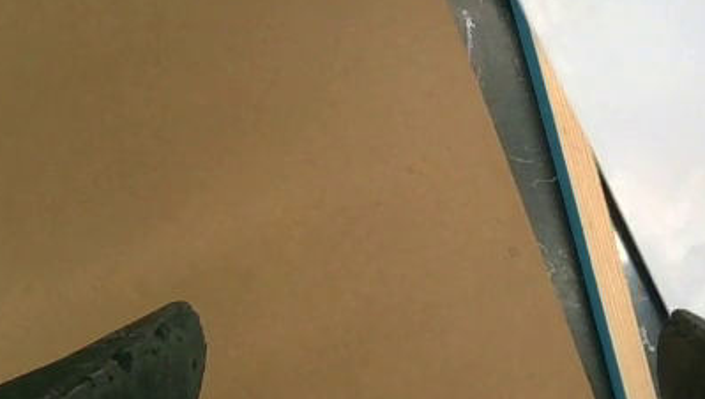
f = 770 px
<question>How far back from the lens is the spot at pixel (x=504, y=315)? In millimetres, please.</question>
<answer>384mm</answer>
<question>For this image, determine the depth of the spot at pixel (x=393, y=331). In millimetres, please.</question>
<answer>383mm</answer>
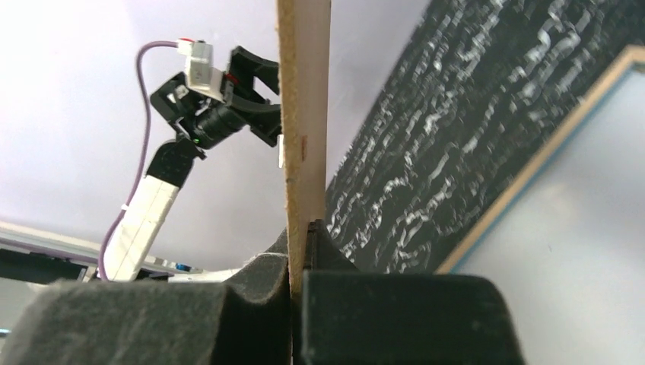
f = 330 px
<question>How far back from the lens is the spot at pixel (x=562, y=185)? In millimetres, please.</question>
<answer>383mm</answer>
<question>For this image, determine the depth of the spot at pixel (x=446, y=228). In millimetres, please.</question>
<answer>513mm</answer>
